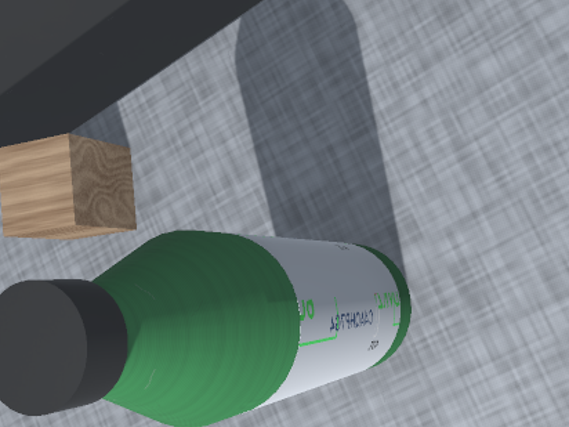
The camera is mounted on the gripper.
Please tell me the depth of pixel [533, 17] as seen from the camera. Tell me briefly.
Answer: The camera is separated from pixel [533, 17] by 302 mm.
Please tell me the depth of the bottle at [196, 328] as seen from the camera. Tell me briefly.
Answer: The camera is separated from the bottle at [196, 328] by 192 mm.
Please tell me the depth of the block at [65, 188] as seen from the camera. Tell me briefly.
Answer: The camera is separated from the block at [65, 188] by 357 mm.
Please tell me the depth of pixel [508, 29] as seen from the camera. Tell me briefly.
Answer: The camera is separated from pixel [508, 29] by 307 mm.
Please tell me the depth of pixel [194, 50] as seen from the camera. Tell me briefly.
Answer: The camera is separated from pixel [194, 50] by 381 mm.
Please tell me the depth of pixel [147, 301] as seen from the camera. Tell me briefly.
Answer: The camera is separated from pixel [147, 301] by 187 mm.
